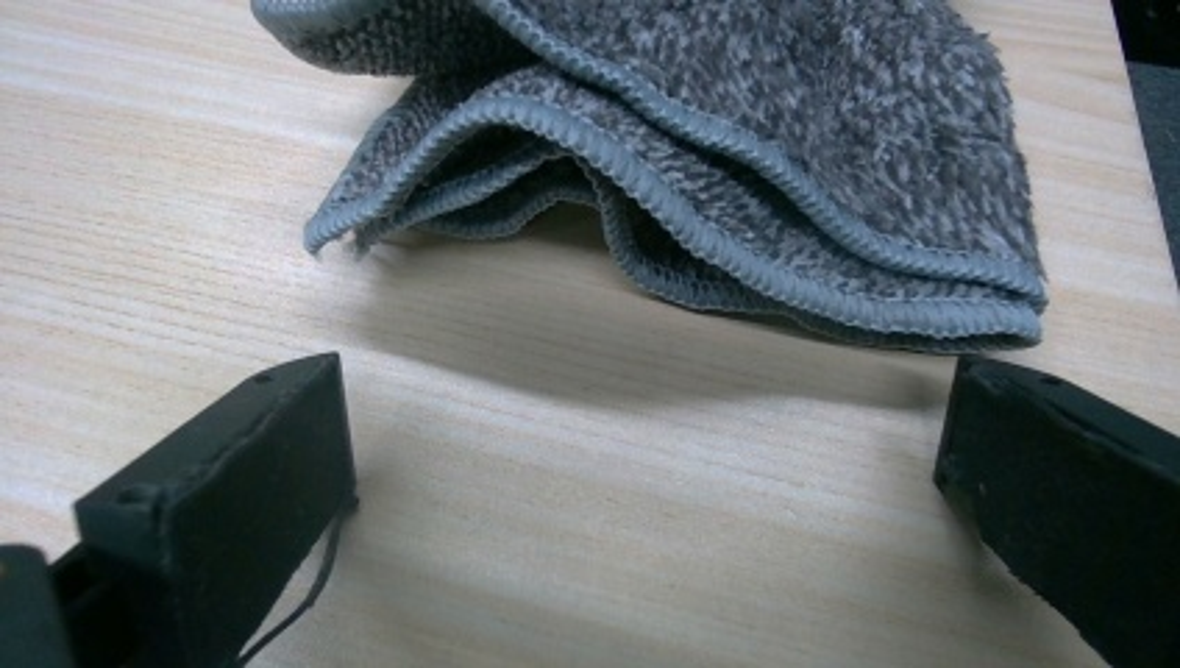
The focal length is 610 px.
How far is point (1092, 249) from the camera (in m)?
0.116
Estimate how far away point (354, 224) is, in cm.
9.4
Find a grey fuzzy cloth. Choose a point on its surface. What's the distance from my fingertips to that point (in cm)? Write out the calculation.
Where the fingertips would meet: at (636, 380), depth ≈ 11.2 cm
Grey fuzzy cloth: at (775, 132), depth ≈ 9.1 cm
Ahead = object depth − fingertip depth = 9.1 − 11.2 = -2.1 cm
Right of the fingertips ≈ 1.9 cm
Down from the fingertips ≈ -3.9 cm
Distance = √(ahead² + right² + down²) = √((-2.1)² + 1.9² + (-3.9)²) = 4.8 cm
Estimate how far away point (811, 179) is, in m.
0.091
